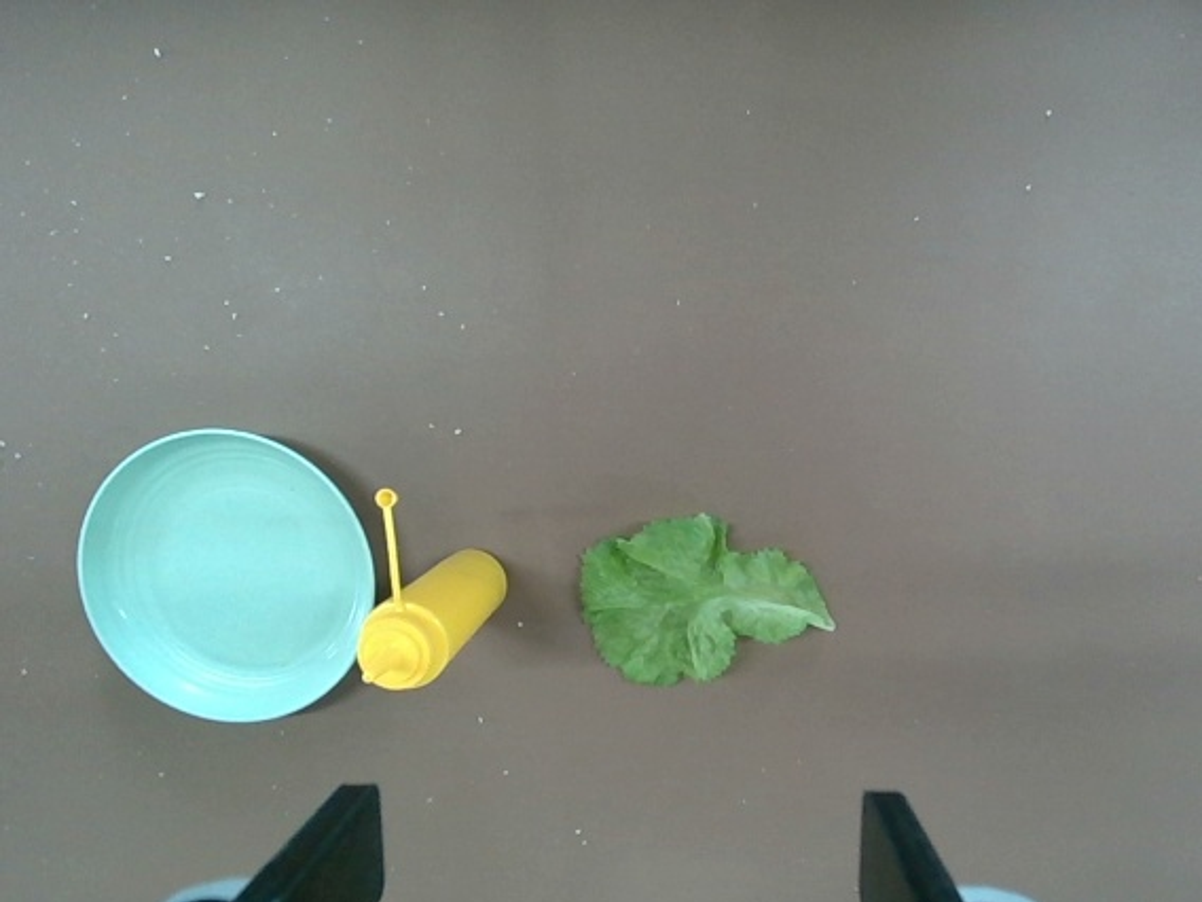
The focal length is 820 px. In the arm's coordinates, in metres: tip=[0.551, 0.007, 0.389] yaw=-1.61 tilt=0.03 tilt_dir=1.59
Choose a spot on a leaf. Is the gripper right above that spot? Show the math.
Leaf: pixel (669, 598)
Where the gripper would land: (676, 536)
Error right in the image ≈ -0.005 m
Error up in the image ≈ -0.043 m
Image right, in the arm's axes = (cos(yaw), sin(yaw)) = (cos(-1.61), sin(-1.61)) = (-0.039, -0.999)
Image up, in the arm's axes = (-sin(yaw), cos(yaw)) = (0.999, -0.039)
Move = error right × image right + error up × image up = -0.005 × (-0.039, -0.999) + (-0.043) × (0.999, -0.039) = (-0.043, 0.007) m
Goal = tip + move = (0.551, 0.007) + (-0.043, 0.007) = (0.508, 0.014) m
Length of the move = √((-0.043)² + 0.007²) = 0.044 m
Lined up (within 0.02 m)? 0.044 ≥ 0.02, so no
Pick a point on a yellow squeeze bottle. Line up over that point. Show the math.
Yellow squeeze bottle: pixel (411, 636)
Where the gripper would land: (676, 536)
Error right in the image ≈ -0.129 m
Error up in the image ≈ -0.030 m
Image right, in the arm's axes = (cos(yaw), sin(yaw)) = (cos(-1.61), sin(-1.61)) = (-0.039, -0.999)
Image up, in the arm's axes = (-sin(yaw), cos(yaw)) = (0.999, -0.039)
Move = error right × image right + error up × image up = -0.129 × (-0.039, -0.999) + (-0.030) × (0.999, -0.039) = (-0.025, 0.130) m
Goal = tip + move = (0.551, 0.007) + (-0.025, 0.130) = (0.526, 0.137) m
Length of the move = √((-0.025)² + 0.130²) = 0.132 m
Lined up already (within 0.02 m)? 0.132 ≥ 0.02, so no
